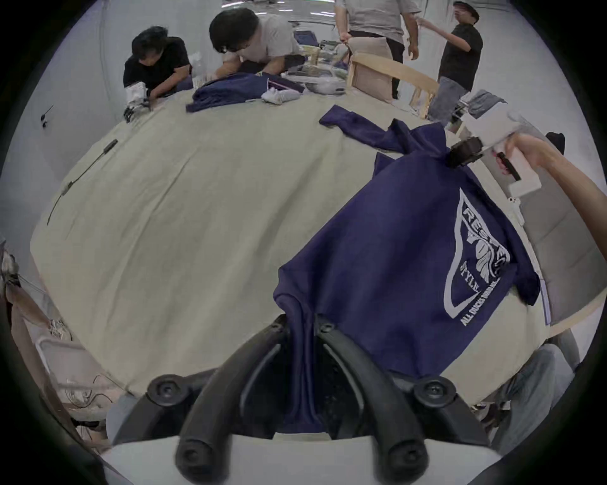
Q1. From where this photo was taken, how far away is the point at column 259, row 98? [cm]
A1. From where the picture was taken, the point at column 259, row 98 is about 42.3 cm away.

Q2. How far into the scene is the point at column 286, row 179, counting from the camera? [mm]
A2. The range from the camera to the point at column 286, row 179 is 237 mm.

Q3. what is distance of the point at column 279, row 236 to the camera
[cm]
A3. The distance from the camera to the point at column 279, row 236 is 19.0 cm.

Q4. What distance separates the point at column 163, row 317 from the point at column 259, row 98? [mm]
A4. distance from the point at column 163, row 317 to the point at column 259, row 98 is roughly 594 mm

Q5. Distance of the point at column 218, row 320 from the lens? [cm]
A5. The distance from the camera to the point at column 218, row 320 is 13.8 cm.

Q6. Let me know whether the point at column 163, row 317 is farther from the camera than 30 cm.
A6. no

